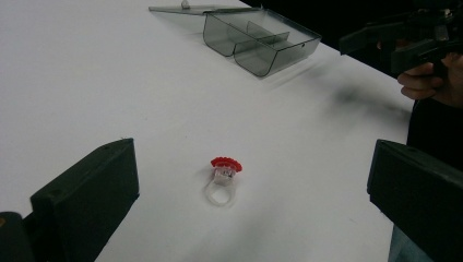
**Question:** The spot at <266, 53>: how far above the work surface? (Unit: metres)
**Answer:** Its height is 0.039 m.

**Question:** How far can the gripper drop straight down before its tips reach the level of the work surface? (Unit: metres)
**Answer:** The drop is 0.078 m.

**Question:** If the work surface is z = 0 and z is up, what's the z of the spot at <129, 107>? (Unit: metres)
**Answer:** It's 0.000 m up.

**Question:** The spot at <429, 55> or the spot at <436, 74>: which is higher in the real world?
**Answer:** The spot at <429, 55> is higher.

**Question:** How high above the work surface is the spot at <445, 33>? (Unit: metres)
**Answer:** Its height is 0.128 m.

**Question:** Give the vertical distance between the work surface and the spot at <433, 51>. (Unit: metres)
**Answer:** Its height is 0.112 m.

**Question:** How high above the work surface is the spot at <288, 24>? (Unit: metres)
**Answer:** Its height is 0.036 m.

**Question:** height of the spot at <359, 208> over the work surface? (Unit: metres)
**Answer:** It's 0.000 m up.

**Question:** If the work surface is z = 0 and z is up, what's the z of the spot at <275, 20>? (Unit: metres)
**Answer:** It's 0.032 m up.

